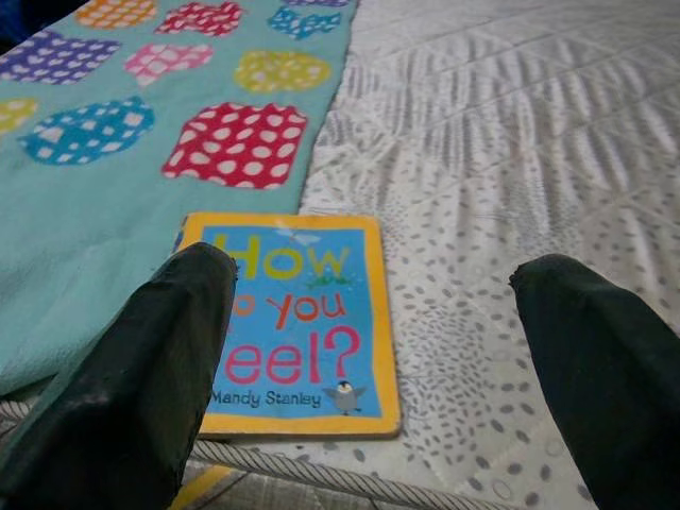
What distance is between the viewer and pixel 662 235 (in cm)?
36.5

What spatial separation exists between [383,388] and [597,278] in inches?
8.35

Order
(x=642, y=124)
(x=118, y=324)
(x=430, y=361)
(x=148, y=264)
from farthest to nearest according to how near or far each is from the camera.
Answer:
(x=642, y=124)
(x=148, y=264)
(x=430, y=361)
(x=118, y=324)

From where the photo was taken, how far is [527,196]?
0.406m

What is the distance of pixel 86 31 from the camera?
0.684m

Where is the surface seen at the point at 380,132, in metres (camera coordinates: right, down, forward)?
(0.047, -0.137, 0.489)

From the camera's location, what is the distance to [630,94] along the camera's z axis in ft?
1.763

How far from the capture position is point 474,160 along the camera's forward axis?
0.447m

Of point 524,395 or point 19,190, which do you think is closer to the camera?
point 524,395

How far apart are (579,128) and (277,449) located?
464mm

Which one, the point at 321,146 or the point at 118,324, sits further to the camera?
the point at 321,146

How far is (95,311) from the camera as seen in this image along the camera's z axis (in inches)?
12.31

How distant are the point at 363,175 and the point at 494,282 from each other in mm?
170

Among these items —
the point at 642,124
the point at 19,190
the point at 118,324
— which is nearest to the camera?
the point at 118,324

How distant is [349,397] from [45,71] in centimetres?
62.5

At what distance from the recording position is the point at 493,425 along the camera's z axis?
26.2 centimetres

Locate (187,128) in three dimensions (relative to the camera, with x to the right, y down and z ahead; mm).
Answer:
(-173, -141, 487)

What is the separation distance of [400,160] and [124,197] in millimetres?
275

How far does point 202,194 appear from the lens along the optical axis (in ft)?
1.336

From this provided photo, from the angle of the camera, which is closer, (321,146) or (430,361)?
(430,361)

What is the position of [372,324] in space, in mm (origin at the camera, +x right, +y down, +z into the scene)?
(23, 52, 309)

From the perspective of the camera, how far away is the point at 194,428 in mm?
79

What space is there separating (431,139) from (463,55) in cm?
23.5
